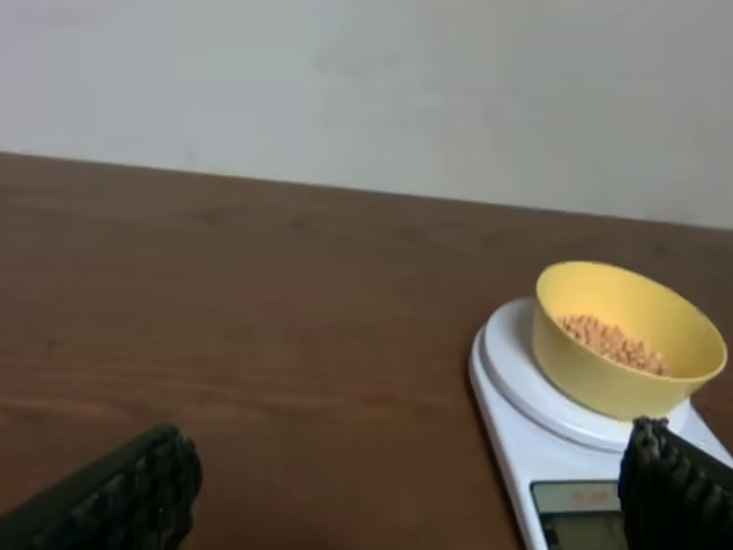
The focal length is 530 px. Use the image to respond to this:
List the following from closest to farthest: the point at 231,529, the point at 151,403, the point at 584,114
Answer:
the point at 231,529 < the point at 151,403 < the point at 584,114

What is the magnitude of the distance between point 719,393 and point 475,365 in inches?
8.69

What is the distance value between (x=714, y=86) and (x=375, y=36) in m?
0.436

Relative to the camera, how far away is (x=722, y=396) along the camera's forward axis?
0.398 meters

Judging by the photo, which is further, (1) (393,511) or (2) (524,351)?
(2) (524,351)

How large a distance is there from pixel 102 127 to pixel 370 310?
0.352m

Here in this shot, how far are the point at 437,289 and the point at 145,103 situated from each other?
352 millimetres

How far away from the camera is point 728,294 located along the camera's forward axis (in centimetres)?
55.9

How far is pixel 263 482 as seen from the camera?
28.1 centimetres

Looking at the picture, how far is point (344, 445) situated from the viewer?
1.013 ft

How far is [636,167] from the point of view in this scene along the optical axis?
666 millimetres

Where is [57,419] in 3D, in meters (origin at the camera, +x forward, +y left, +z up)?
(0.296, 0.164, -0.077)

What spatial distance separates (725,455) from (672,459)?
12.04 inches

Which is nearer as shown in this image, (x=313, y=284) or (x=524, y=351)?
(x=524, y=351)

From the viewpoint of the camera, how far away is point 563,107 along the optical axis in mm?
610

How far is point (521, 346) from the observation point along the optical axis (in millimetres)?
352

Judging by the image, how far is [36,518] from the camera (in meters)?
0.065

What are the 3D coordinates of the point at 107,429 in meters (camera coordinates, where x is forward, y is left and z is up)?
(0.296, 0.138, -0.083)

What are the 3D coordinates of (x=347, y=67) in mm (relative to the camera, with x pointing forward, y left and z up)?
(559, 19, 219)

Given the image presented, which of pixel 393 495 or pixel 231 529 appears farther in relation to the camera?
pixel 393 495

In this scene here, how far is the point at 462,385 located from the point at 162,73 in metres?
0.424

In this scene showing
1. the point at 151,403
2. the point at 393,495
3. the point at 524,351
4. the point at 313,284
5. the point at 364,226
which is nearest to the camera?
the point at 393,495

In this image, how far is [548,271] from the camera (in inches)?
13.59
